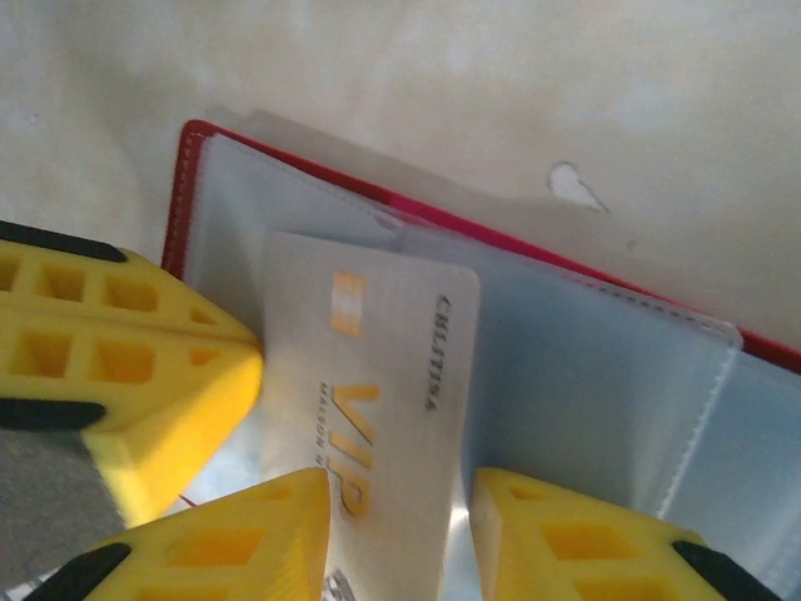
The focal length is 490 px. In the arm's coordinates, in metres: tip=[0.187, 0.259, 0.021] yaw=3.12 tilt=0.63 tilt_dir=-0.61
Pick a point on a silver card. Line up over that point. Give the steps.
Silver card: at (388, 363)
Going straight down, the gripper lands at: (404, 491)
Offset right in the picture ~ 0.001 m
Offset up in the picture ~ 0.026 m
Picture right, in the arm's axes = (cos(yaw), sin(yaw)) = (cos(3.12), sin(3.12)) = (-1.000, 0.022)
Picture up, in the arm's axes = (-sin(yaw), cos(yaw)) = (-0.022, -1.000)
Move = offset right * picture right + offset up * picture up = 0.001 * (-1.000, 0.022) + 0.026 * (-0.022, -1.000) = (-0.002, -0.026) m
New position = tip + move = (0.187, 0.259) + (-0.002, -0.026) = (0.185, 0.233) m
Distance to move = sqrt((-0.002)**2 + (-0.026)**2) = 0.026 m
Already lined up (within 0.02 m)? 0.026 >= 0.02, so no
